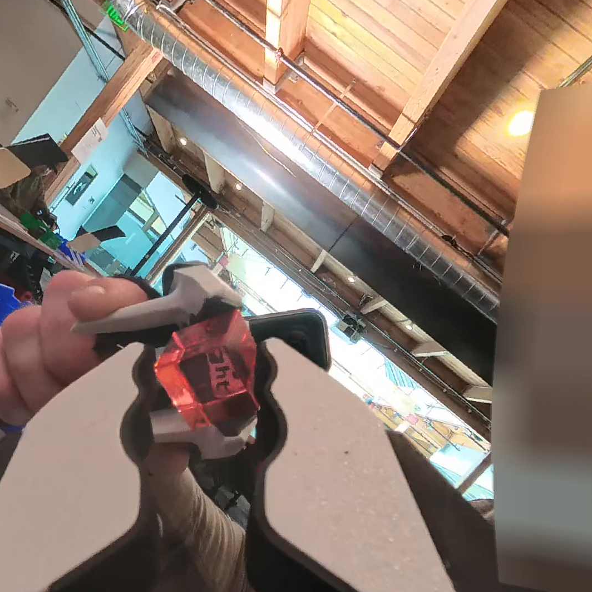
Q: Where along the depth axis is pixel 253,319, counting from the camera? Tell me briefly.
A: In camera coordinates, pixel 253,319 has a depth of 0.9 ft.
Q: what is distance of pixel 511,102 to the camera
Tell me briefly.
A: The distance from the camera to pixel 511,102 is 11.8 ft.
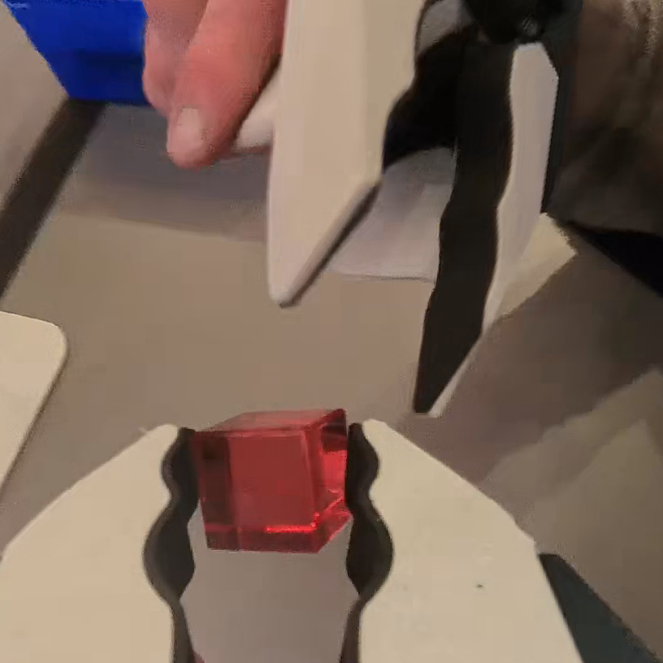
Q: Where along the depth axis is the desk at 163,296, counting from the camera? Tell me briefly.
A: In camera coordinates, the desk at 163,296 has a depth of 1.7 ft.
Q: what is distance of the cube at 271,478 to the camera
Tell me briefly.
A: The distance from the camera to the cube at 271,478 is 0.4 ft.
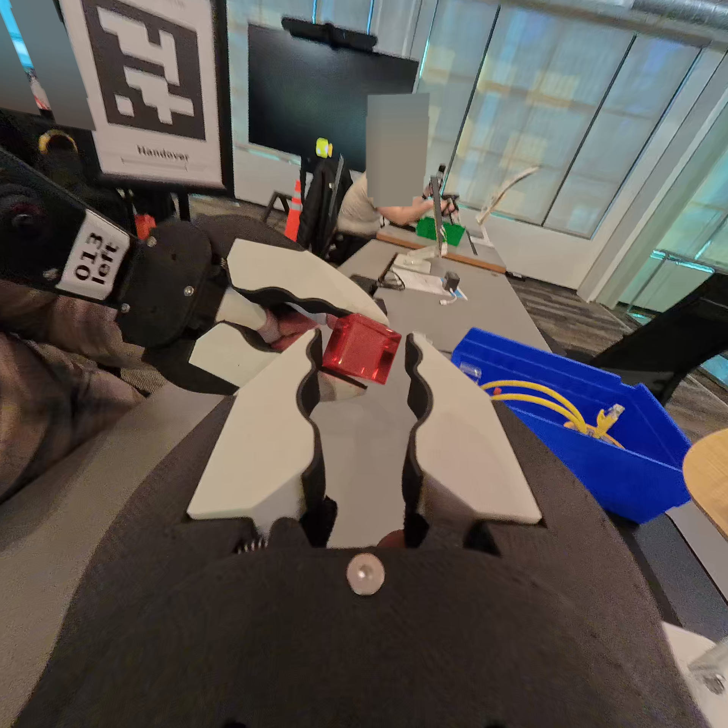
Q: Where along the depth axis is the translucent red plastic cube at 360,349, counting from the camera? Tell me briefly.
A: In camera coordinates, the translucent red plastic cube at 360,349 has a depth of 0.4 ft.
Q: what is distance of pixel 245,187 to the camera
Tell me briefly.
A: The distance from the camera to pixel 245,187 is 14.7 ft.
